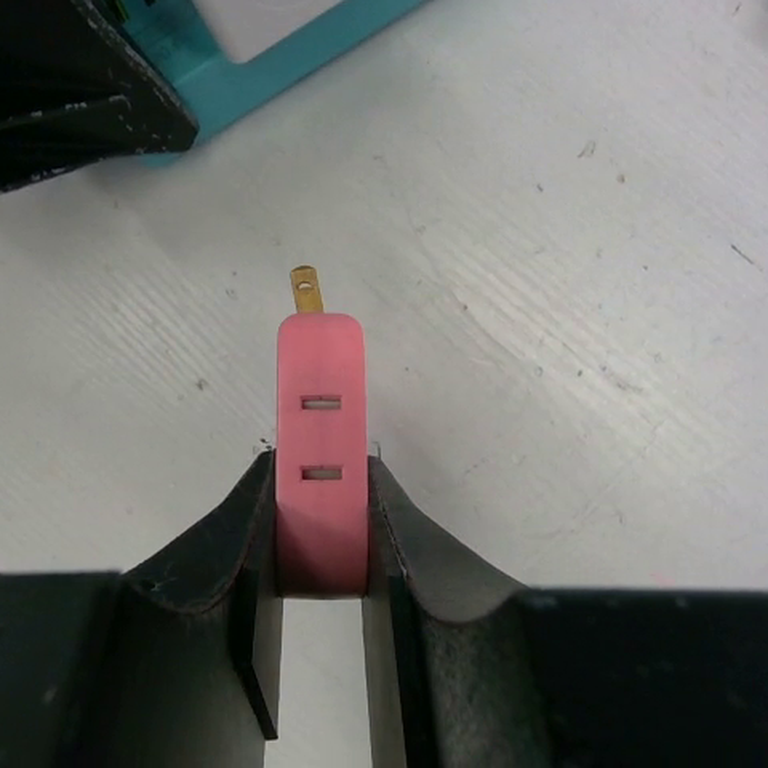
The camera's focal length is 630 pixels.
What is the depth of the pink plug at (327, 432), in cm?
11.5
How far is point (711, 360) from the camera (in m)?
0.21
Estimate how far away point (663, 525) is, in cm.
21.7
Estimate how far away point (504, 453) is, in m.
0.22
